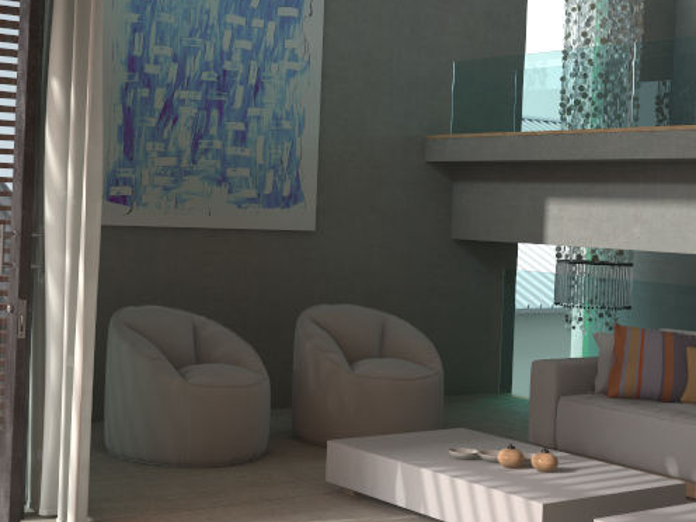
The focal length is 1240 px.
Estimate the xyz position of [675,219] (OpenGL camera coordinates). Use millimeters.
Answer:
(2047, 263, -7859)

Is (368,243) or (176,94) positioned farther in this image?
(368,243)

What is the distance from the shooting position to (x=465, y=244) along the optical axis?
9.59 meters

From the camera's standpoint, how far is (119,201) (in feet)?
25.4

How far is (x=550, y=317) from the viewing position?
938 cm

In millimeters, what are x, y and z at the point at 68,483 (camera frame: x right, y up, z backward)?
(-1182, -937, -5232)

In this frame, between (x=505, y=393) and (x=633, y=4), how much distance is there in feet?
10.7

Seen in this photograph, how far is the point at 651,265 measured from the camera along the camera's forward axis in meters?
10.1

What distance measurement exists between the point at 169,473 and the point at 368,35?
385cm

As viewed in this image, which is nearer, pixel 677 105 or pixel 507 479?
pixel 507 479

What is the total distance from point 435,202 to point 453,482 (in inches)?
165

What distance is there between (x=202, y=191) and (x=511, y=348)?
296 cm

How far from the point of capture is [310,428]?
288 inches

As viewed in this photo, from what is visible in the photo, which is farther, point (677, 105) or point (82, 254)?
point (677, 105)

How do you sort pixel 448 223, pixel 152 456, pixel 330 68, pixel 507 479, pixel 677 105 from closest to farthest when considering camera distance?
1. pixel 507 479
2. pixel 152 456
3. pixel 677 105
4. pixel 330 68
5. pixel 448 223

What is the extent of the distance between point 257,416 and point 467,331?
3245mm

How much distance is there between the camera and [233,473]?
21.2 feet

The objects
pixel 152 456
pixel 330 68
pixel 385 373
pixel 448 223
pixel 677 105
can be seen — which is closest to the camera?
pixel 152 456

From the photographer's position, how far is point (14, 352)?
4.77m

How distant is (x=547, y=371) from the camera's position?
7.07 m

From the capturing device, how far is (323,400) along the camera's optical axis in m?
7.25

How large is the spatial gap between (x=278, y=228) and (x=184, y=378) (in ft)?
6.79

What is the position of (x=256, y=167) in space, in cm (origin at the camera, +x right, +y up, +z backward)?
(-62, 63, -834)
